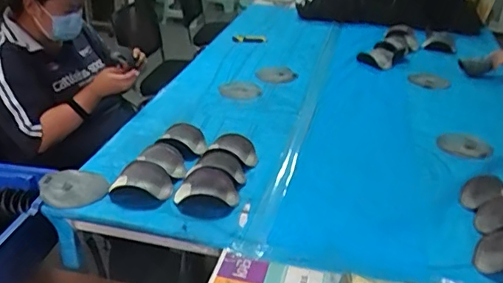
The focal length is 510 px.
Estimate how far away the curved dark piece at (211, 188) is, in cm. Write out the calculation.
Edges: (174, 195), (239, 198)
Real span ≈ 14.5 cm
Apparent span = √((239 − 174)² + (198 − 195)²) = 65 px
Distance = focal length × real span / apparent span = 510 × 14.5 / 65 = 113.8 cm
